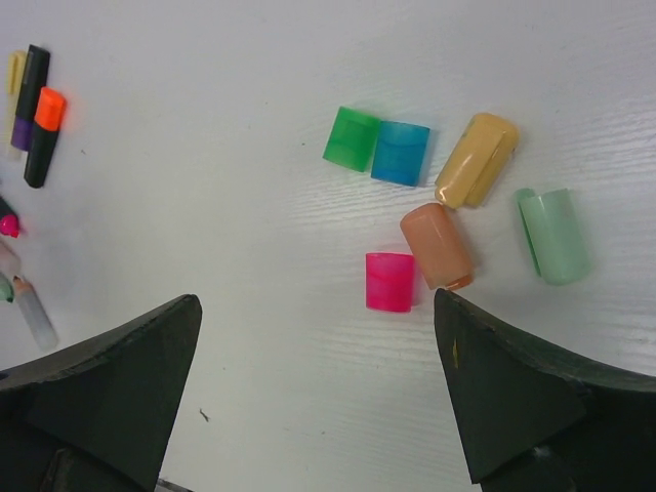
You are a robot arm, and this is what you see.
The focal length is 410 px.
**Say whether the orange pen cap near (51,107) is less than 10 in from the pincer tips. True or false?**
False

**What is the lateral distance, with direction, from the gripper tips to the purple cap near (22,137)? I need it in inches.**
Left: 12.1 in

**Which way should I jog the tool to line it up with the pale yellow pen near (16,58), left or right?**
Left

